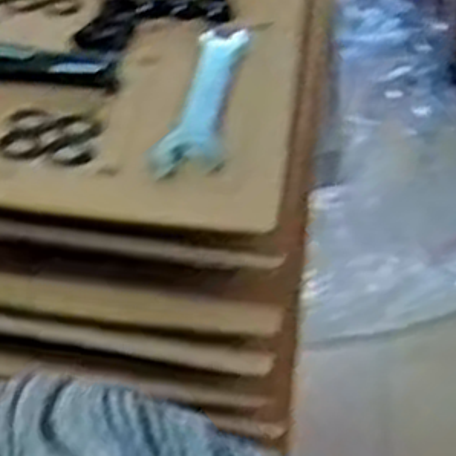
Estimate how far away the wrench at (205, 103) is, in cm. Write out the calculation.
Opposite edges: (205, 31), (172, 174)
Physical size across the view ≈ 6.1 cm
Size in the image = √((205 − 172)² + (174 − 31)²) = 147 px
Focal length ≈ 1190 px
Depth = focal length × physical size ÷ size in the image = 1190 × 6.1 ÷ 147 = 49.4 cm
